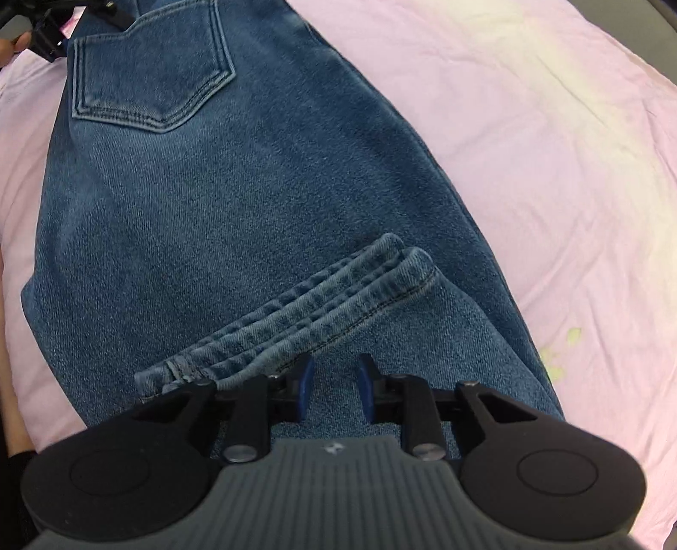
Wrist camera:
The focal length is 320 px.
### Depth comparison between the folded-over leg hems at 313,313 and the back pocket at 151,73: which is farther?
the back pocket

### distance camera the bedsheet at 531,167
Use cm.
~22.8 cm

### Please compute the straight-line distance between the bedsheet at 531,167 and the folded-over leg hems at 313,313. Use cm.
~22.3 cm

